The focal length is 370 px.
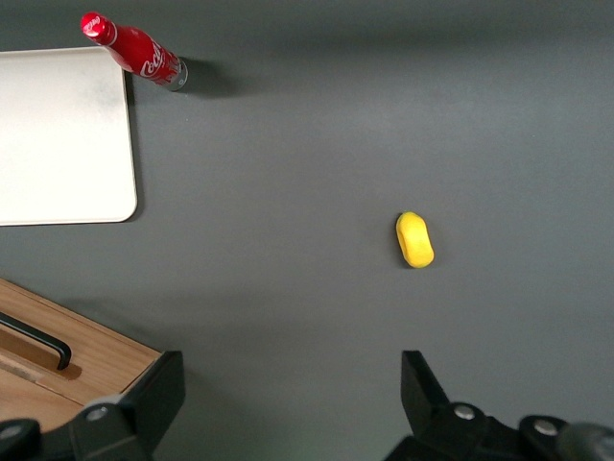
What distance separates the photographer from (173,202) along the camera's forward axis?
59.2 cm

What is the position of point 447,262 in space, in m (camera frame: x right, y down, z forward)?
(0.216, 0.050, 0.587)

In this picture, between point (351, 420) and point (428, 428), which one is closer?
point (428, 428)

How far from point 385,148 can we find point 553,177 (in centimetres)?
26.1

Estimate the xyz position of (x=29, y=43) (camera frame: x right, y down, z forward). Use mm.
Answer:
(-439, -292, 571)

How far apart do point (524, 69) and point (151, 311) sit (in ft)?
2.291

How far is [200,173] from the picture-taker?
588 millimetres

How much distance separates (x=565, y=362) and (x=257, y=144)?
61.4 cm

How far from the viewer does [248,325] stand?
61.5 cm

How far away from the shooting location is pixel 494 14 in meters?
0.537

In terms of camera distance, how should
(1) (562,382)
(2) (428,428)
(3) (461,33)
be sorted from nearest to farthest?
(2) (428,428)
(3) (461,33)
(1) (562,382)

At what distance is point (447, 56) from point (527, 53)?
0.116 meters

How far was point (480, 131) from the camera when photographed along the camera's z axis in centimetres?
55.8

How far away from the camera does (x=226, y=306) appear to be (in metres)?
0.609

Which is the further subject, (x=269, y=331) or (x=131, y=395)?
(x=269, y=331)

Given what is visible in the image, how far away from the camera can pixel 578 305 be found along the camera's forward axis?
0.590 meters

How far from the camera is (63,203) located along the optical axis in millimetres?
601
